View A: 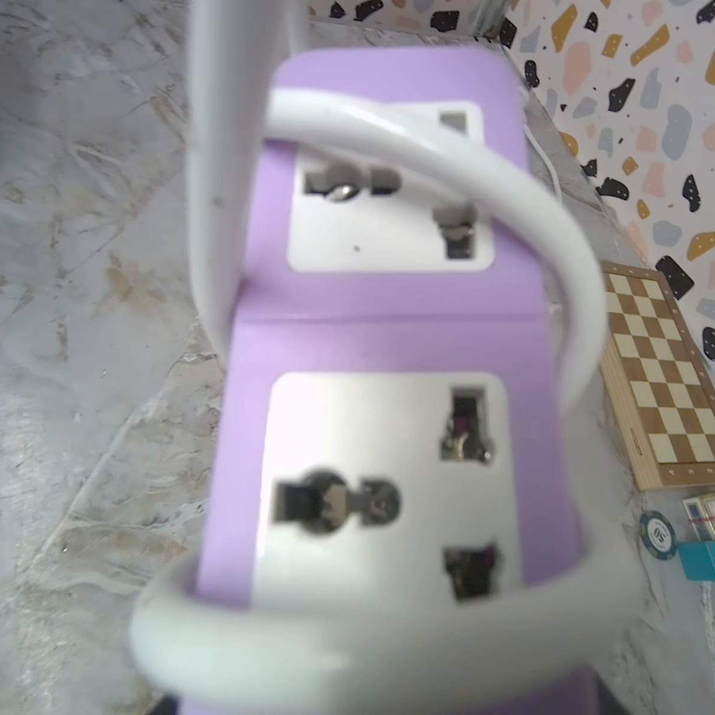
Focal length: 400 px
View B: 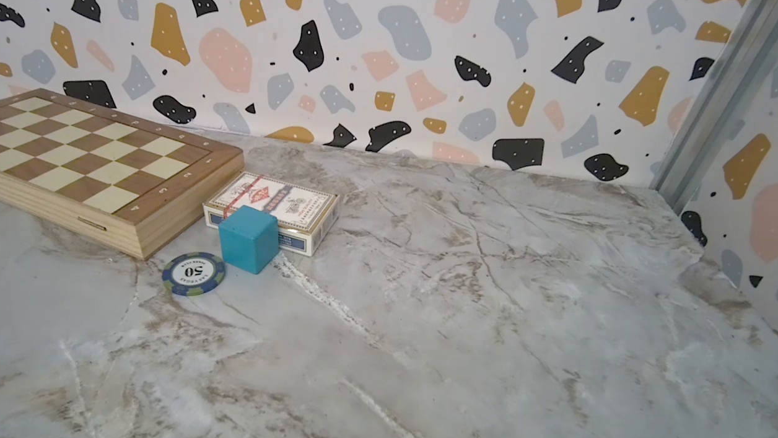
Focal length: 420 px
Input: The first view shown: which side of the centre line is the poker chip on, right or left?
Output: right
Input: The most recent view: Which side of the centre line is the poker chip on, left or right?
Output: left
